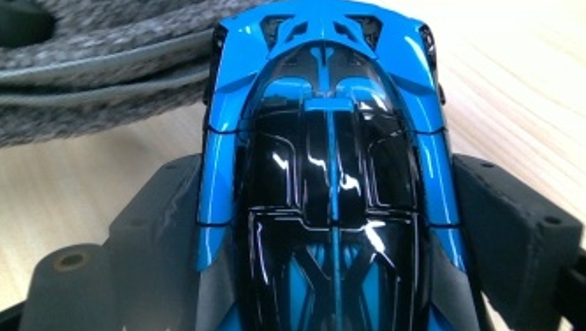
1. What depth would a depth sensor at the camera report for pixel <234, 150>? Round it.
8 centimeters
2. At which pixel can you see the car, and how far away, in cm?
<326, 164>, 8 centimeters
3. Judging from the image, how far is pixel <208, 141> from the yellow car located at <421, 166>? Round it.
not found
